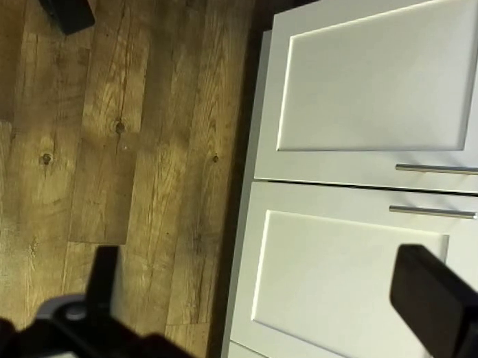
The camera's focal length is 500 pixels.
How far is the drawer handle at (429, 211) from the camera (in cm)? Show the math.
Physical size ≈ 15.3 cm
Opposite edges: (389, 208), (477, 216)
Apparent size = √((477 − 389)² + (216 − 208)²) = 88 px
Depth = focal length × physical size / apparent size = 500 × 15.3 / 88 = 86.9 cm
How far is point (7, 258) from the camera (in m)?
1.093
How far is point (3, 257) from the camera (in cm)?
108.9
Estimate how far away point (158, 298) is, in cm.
132.7
